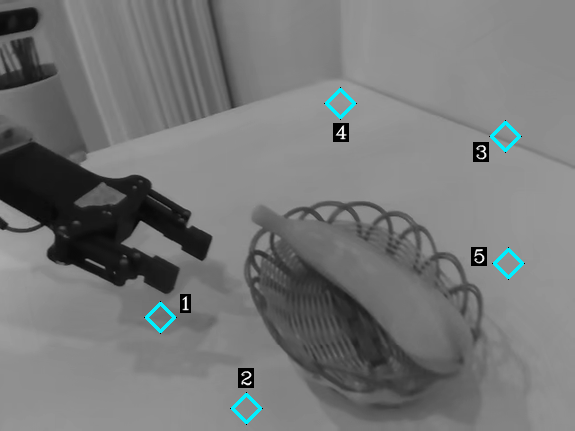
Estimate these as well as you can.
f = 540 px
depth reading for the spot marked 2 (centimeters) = 30.9
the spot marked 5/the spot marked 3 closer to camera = spot marked 5
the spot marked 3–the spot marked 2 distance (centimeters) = 38.6
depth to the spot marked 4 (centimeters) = 70.9
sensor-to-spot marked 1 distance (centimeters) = 39.0
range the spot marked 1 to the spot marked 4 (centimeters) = 41.8
